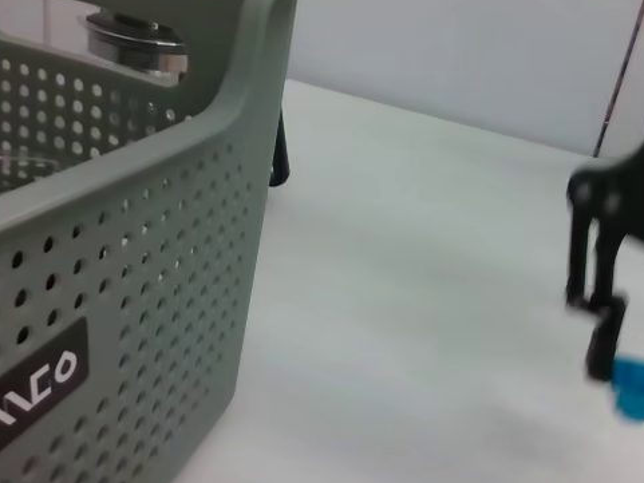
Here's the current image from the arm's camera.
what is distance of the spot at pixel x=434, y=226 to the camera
58.9 cm

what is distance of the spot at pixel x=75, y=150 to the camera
39.6 cm

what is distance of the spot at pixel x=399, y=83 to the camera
86.2 cm

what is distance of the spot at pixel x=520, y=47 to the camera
80.4 cm

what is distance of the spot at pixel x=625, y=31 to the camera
76.3 cm

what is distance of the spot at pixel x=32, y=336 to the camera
20.0 cm

